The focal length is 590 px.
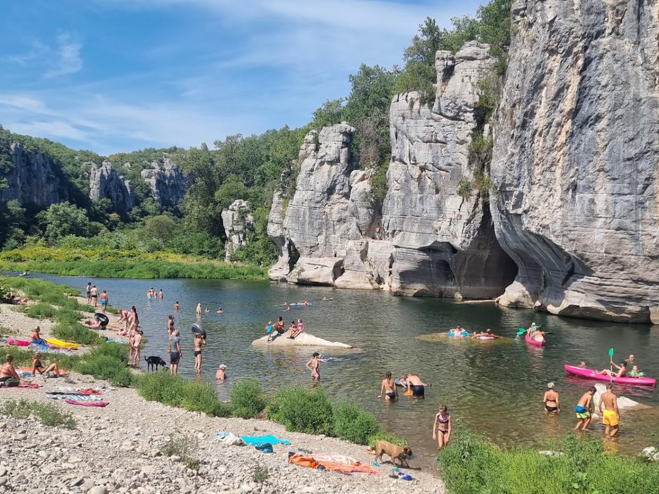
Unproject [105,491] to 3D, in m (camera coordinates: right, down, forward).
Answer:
(-2.89, 3.16, 7.61)

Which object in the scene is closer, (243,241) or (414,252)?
(414,252)

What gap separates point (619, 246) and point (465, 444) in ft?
68.7

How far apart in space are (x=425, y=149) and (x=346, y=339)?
19.4 metres

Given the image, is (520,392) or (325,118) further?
(325,118)

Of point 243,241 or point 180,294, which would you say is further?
point 243,241

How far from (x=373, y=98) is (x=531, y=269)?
27.8 metres

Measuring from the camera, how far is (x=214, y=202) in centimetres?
7232

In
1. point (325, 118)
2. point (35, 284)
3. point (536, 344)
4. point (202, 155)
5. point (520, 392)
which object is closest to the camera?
point (520, 392)

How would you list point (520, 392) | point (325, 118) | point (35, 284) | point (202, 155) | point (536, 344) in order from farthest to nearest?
point (202, 155), point (325, 118), point (35, 284), point (536, 344), point (520, 392)

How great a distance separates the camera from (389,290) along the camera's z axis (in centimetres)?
4375

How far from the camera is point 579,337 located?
25713 millimetres

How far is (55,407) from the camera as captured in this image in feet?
38.5

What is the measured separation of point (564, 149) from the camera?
93.6 feet

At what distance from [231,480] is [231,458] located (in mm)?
1165

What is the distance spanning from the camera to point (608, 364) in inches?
817

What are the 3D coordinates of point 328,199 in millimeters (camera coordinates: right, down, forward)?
(-52, -4159, 51812)

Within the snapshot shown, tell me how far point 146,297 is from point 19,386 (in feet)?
88.2

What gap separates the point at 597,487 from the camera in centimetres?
792

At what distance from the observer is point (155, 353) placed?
22395 millimetres

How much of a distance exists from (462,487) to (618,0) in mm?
24924

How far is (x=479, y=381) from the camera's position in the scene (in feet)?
60.9

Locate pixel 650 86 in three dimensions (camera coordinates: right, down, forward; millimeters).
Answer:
(14085, -7030, 25820)
